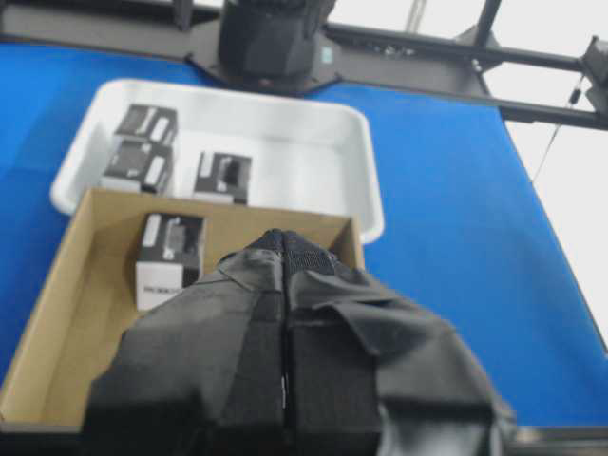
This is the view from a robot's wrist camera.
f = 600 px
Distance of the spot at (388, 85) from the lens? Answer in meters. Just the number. 0.749
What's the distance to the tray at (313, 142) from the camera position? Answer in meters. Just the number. 0.635
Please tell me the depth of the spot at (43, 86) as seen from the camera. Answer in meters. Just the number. 0.642
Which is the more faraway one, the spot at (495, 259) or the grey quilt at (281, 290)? no grey quilt visible
